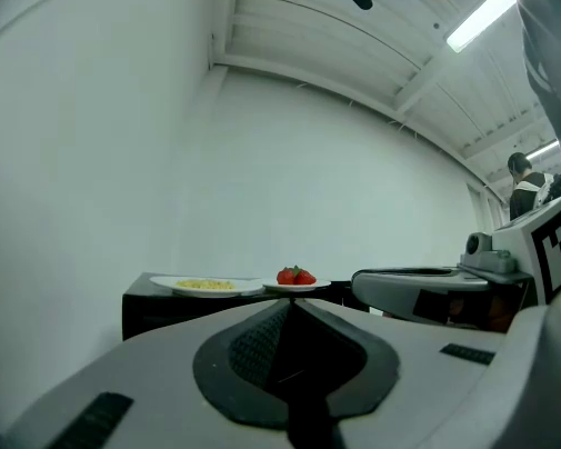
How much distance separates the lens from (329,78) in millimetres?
1200

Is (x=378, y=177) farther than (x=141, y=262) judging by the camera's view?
Yes

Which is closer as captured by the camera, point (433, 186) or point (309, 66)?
point (309, 66)

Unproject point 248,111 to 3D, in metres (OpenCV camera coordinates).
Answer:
(-0.252, -0.847, 1.104)

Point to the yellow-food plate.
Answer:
[206, 286]

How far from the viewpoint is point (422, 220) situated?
1385mm

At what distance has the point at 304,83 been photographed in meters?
1.278

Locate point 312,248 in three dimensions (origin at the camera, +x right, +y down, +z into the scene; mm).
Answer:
(204, 154, 1050)

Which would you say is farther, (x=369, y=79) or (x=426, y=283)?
(x=369, y=79)

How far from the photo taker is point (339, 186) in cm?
118.4

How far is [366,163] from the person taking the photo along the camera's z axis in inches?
51.13

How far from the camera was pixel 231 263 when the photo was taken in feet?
2.976

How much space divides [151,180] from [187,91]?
2.121 ft

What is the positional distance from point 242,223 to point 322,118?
1.130 meters

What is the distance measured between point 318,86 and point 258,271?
1.655 m

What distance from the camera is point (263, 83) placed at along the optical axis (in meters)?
1.193

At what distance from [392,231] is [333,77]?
1.540 metres

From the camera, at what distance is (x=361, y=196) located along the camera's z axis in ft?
4.016
